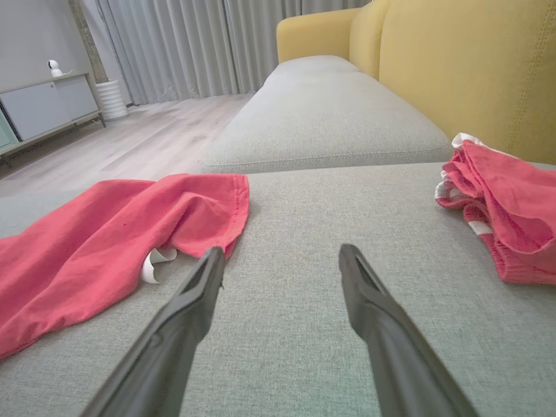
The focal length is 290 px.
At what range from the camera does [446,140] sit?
57.4 centimetres

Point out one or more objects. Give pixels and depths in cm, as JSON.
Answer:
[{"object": "yellow backrest", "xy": [515, 76], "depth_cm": 45.2}, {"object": "garment", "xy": [81, 243], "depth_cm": 26.3}]

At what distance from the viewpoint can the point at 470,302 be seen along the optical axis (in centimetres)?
18.3

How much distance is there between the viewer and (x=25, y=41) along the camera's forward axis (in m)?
2.353

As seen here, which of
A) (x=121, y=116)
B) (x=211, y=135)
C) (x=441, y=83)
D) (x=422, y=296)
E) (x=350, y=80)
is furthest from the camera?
(x=121, y=116)

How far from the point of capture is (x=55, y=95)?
2.261 meters

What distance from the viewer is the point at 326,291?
0.202 meters

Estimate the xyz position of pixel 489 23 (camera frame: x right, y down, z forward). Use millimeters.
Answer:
(368, -322, 502)

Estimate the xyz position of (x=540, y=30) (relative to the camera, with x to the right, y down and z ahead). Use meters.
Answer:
(0.376, -0.257, 0.406)

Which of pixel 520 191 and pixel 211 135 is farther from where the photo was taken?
pixel 211 135

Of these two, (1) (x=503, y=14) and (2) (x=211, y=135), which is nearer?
(1) (x=503, y=14)

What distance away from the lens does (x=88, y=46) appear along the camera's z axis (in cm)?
286.4

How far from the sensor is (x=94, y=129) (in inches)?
110.93

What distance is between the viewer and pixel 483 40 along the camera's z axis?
51.9cm

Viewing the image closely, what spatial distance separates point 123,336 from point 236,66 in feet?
12.336

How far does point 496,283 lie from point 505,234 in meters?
0.037

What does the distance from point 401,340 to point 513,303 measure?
174mm

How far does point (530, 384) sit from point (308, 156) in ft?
1.582
